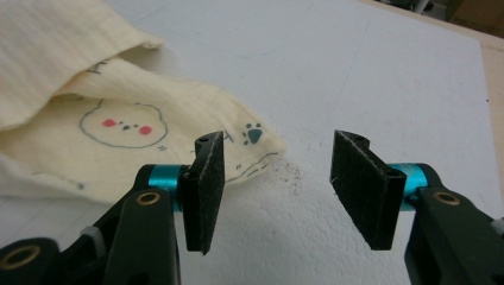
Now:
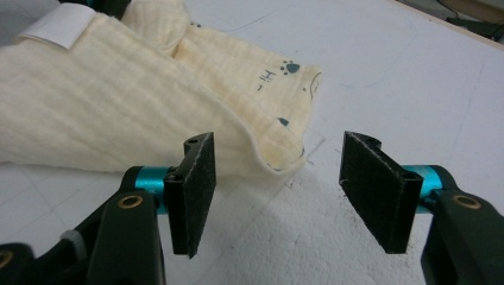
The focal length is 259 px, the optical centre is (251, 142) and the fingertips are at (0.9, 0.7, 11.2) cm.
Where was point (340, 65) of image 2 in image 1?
[240, 40]
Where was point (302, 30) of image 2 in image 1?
[203, 13]
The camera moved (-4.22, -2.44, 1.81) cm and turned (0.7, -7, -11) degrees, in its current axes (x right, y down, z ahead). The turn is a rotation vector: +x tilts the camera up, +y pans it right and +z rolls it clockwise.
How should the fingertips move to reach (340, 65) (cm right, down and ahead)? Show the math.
Same point in image 1: (240, 40)
Lens distortion: small
Corrected for the turn = (240, 40) rotated by (-0.7, 7, 11) degrees = (291, 46)
Disparity in x = 291 - 340 = -49 px
Pixels from centre = 291 - 251 = 40 px
Depth = (focal length * move right - pixels from centre * move ahead) / disparity = (259 * (-4.22) - 40 * 1.81) / (-49) = (-1092.98 - 72.4) / (-49) = -1165.38 / (-49) = 23.8 cm
Right of the camera = (x - centre x) * depth / focal length = (340 - 251) * 23.8 / 259 = 8.2 cm
Down from the camera = (y - centre y) * depth / focal length = (65 - 142) * 23.8 / 259 = -7.1 cm
From the fingertips = (right, down, depth) - fingertips = (8.2, -7.1, 23.8) - (0.9, 0.7, 11.2) = (7.3, -7.8, 12.6) cm
Would the fingertips close on that exact spot? no
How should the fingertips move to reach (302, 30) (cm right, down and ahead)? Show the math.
Same point in image 1: (203, 13)
Lens distortion: small
Corrected for the turn = (203, 13) rotated by (-0.7, 7, 11) degrees = (260, 14)
Disparity in x = 260 - 302 = -42 px
Pixels from centre = 260 - 251 = 9 px
Depth = (focal length * move right - pixels from centre * move ahead) / disparity = (259 * (-4.22) - 9 * 1.81) / (-42) = (-1092.98 - 16.29) / (-42) = -1109.27 / (-42) = 26.4 cm
Right of the camera = (x - centre x) * depth / focal length = (302 - 251) * 26.4 / 259 = 5.2 cm
Down from the camera = (y - centre y) * depth / focal length = (30 - 142) * 26.4 / 259 = -11.4 cm
From the fingertips = (right, down, depth) - fingertips = (5.2, -11.4, 26.4) - (0.9, 0.7, 11.2) = (4.3, -12.1, 15.2) cm
Would the fingertips close on that exact spot? no
